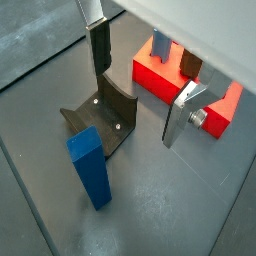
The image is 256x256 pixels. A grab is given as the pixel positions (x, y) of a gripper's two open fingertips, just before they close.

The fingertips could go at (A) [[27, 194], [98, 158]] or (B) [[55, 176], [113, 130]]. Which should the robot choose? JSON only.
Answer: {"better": "B", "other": "finger_hits_object"}

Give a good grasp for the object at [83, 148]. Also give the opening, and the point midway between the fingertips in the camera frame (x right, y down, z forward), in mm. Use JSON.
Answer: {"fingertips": [[57, 187], [123, 149]], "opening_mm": 79, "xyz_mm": [-38, 34, 178]}

